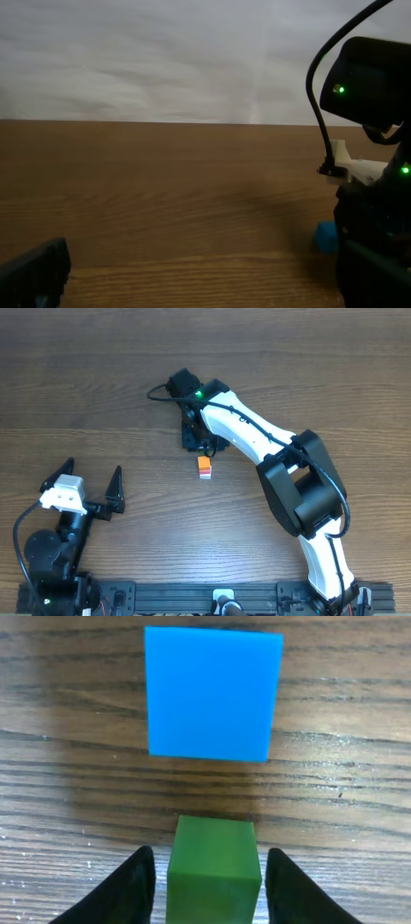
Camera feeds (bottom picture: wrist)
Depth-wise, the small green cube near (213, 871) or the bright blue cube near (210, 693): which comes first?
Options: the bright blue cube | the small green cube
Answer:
the bright blue cube
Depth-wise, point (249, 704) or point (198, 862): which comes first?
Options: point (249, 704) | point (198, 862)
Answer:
point (249, 704)
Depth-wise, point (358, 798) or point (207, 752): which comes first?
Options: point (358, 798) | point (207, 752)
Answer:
point (207, 752)
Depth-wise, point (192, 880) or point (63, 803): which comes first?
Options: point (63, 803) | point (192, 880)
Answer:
point (192, 880)
